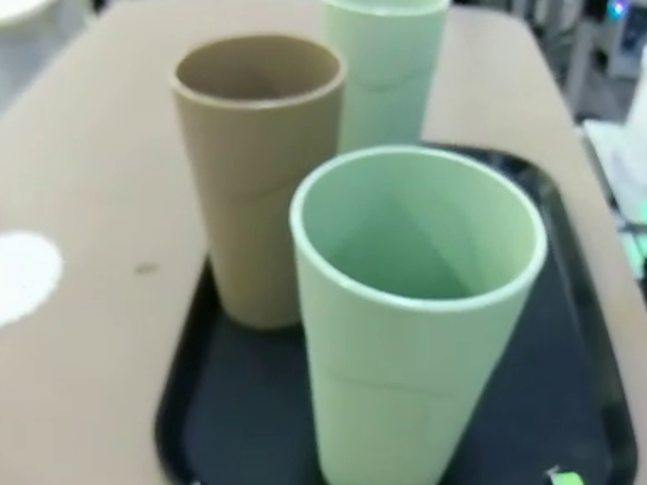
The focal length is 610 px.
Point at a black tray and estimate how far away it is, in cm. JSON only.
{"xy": [233, 415], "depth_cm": 33.5}
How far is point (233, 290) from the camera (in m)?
0.358
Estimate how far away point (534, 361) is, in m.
0.365
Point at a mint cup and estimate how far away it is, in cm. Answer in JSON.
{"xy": [420, 246], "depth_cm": 25.9}
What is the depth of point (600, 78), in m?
2.689
